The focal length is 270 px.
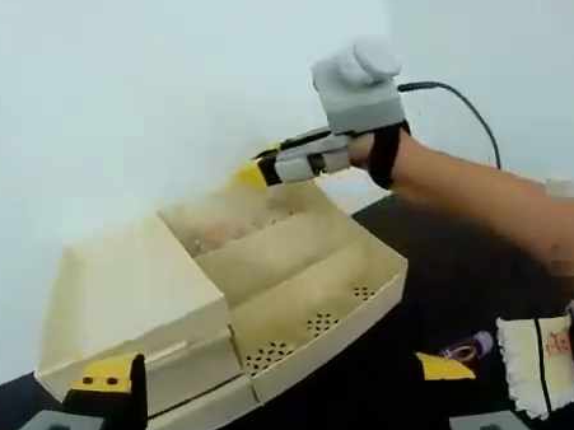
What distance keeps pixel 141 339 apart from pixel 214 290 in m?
0.053

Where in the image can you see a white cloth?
[540, 365]

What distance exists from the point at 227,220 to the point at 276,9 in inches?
13.65

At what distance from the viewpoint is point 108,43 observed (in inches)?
8.61

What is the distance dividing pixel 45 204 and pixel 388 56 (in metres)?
0.373

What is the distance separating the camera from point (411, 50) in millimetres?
501

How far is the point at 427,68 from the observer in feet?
1.622

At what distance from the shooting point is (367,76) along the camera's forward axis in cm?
17.5

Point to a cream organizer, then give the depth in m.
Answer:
(119,295), 0.161 m

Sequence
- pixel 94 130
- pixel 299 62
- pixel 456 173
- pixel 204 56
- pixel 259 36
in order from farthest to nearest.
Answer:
pixel 299 62 → pixel 259 36 → pixel 204 56 → pixel 94 130 → pixel 456 173

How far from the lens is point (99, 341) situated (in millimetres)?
116

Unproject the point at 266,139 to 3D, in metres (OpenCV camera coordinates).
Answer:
(-0.029, -0.114, 0.393)

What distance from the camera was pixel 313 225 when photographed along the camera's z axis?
35.4 centimetres

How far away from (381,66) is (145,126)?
10.33 inches

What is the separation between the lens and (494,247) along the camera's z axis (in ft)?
1.228

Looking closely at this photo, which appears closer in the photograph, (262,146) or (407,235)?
(262,146)

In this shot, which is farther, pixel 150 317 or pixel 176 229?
pixel 176 229

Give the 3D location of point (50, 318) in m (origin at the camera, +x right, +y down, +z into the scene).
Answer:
(-0.177, 0.073, 0.131)

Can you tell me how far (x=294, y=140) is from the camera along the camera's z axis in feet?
0.946
